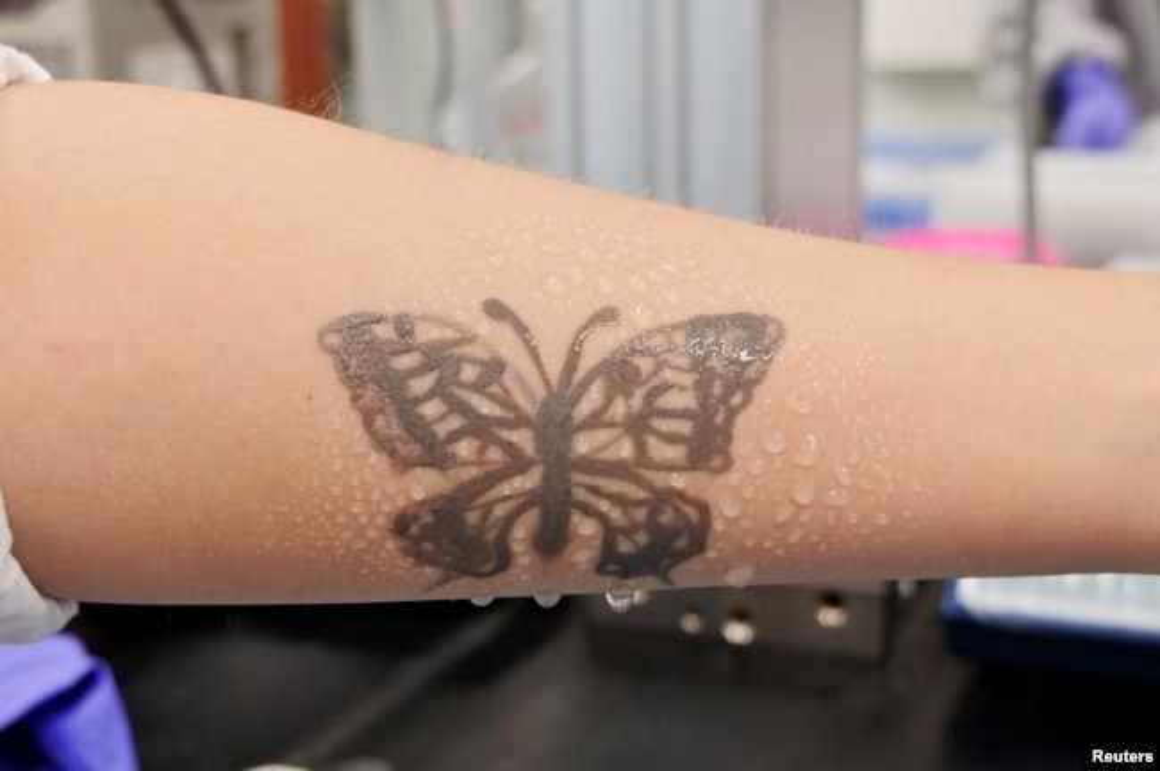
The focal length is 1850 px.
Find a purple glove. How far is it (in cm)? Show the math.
Position in the image: (1091, 106)
Edge pixels: (1071, 61), (1107, 149)
Size in pixels = sqrt((1107 - 1071)^2 + (149 - 61)^2) = 95 px
True size: about 7.5 cm
Depth = focal length * true size / size in pixels = 1850 * 7.5 / 95 = 146.1 cm
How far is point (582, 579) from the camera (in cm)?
69.2
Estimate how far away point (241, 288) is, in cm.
66.5
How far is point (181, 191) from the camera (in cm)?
67.2
